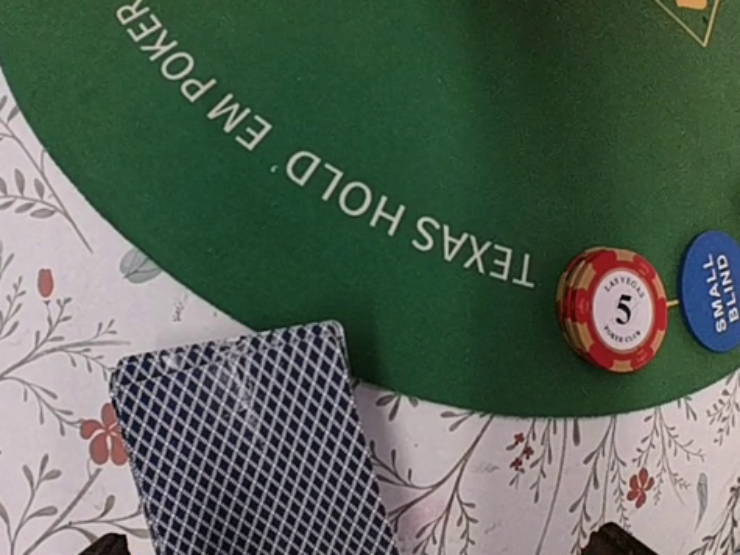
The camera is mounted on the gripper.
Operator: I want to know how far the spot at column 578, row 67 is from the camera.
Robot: 7.2 inches.
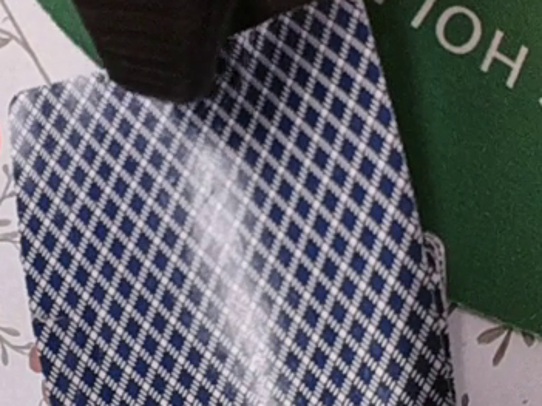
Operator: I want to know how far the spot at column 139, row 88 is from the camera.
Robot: 2.6 inches.
